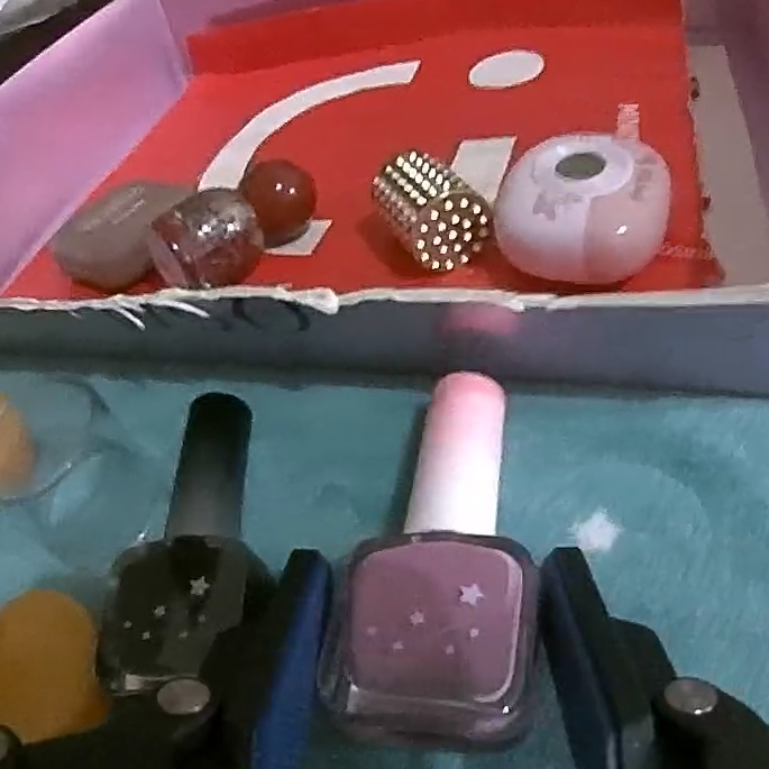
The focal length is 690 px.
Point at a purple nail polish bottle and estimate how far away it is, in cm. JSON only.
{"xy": [428, 661], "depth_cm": 10.3}
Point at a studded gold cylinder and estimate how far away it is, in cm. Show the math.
Pixel: (440, 220)
Edge pixels: (399, 241), (461, 179)
Size in the image = √((461 - 399)² + (241 - 179)²) = 88 px
Physical size ≈ 2.4 cm
Distance from the camera = focal length · physical size / size in the image = 690 · 2.4 / 88 = 18.8 cm
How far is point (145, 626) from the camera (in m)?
0.121
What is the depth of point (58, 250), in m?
0.220
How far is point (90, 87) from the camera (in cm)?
28.3
